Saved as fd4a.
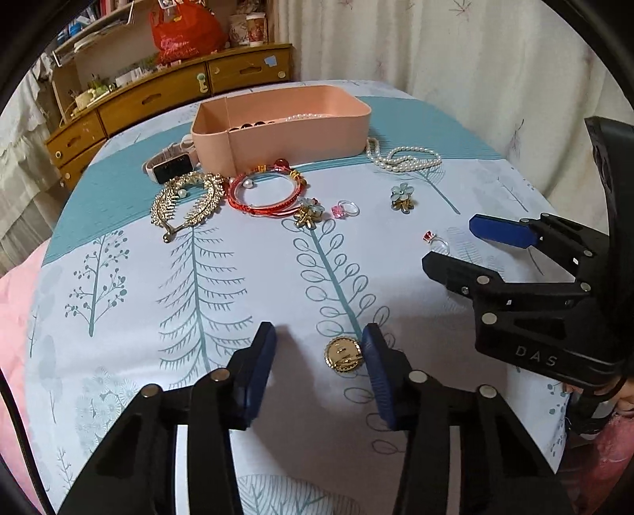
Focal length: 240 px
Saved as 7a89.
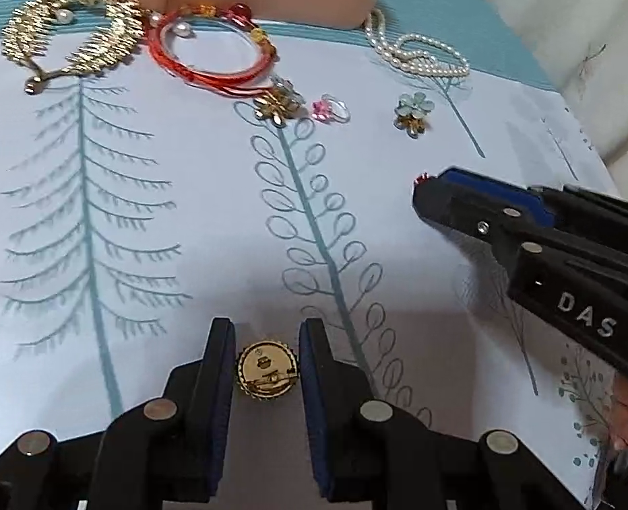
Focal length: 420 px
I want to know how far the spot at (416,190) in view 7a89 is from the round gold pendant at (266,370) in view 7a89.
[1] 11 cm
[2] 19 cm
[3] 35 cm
1
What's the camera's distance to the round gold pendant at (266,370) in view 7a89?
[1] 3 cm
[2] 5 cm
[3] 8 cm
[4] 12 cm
4
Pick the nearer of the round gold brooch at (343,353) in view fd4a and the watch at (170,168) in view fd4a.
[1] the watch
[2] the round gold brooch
2
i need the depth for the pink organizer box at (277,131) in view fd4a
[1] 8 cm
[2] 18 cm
2
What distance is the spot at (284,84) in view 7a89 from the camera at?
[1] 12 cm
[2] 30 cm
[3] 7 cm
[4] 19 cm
4
